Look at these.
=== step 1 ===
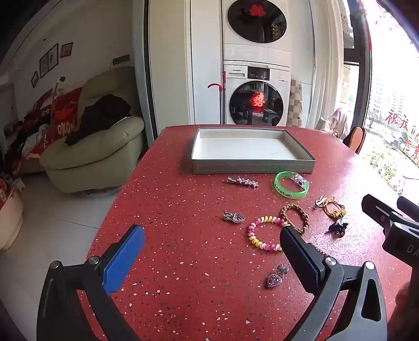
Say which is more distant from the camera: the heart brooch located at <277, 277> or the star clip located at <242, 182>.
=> The star clip.
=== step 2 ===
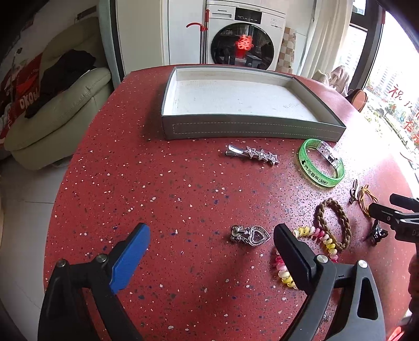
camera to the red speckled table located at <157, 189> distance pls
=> Approx. 6.0 inches.
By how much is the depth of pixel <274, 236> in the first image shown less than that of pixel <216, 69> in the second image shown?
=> 3.1 inches.
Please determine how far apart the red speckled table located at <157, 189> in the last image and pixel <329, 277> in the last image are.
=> Approx. 6.1 inches.
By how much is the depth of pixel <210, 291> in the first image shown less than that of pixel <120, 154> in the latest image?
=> 1.0 inches.
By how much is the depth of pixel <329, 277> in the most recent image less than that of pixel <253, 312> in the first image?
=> 3.1 inches.
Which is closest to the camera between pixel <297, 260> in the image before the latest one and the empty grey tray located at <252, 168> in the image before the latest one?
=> Pixel <297, 260> in the image before the latest one.
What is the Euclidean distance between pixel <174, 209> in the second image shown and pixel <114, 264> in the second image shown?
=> Approx. 3.2 inches.
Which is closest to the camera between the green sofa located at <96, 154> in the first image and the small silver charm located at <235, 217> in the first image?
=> The small silver charm.
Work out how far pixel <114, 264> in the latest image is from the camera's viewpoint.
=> Approx. 2.5 inches.
